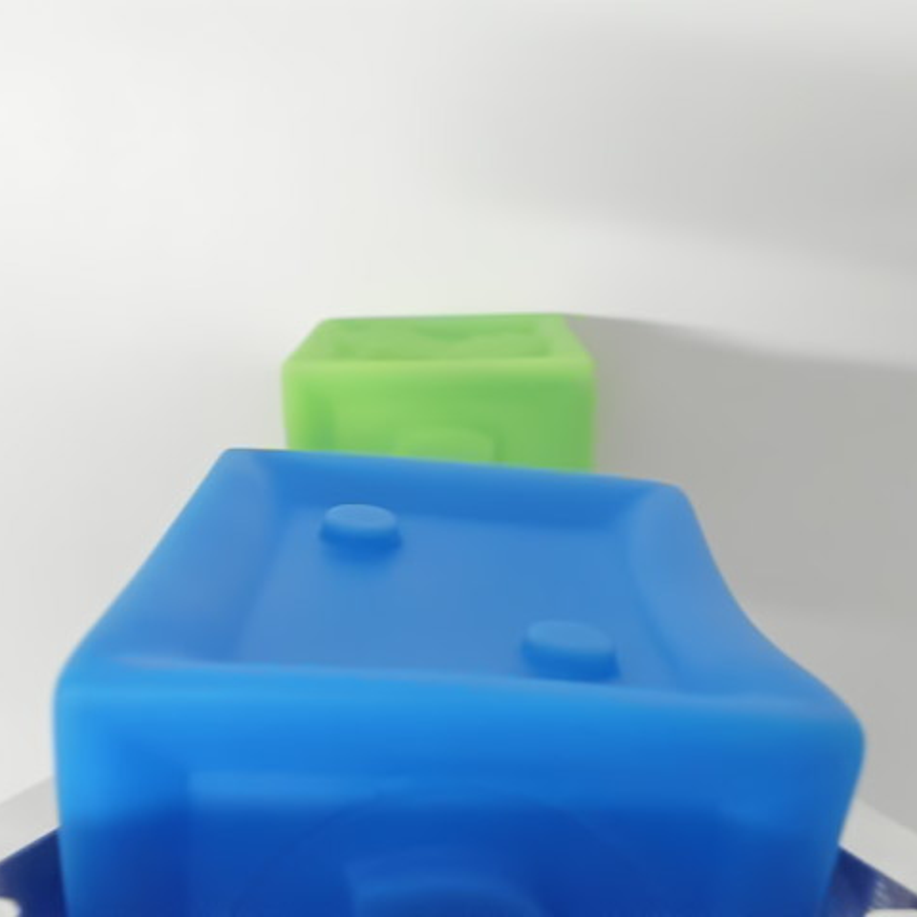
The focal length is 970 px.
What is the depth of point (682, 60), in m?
0.196
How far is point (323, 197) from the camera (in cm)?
20.3
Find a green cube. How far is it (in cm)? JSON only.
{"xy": [461, 386], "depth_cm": 16.5}
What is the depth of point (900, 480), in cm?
22.0
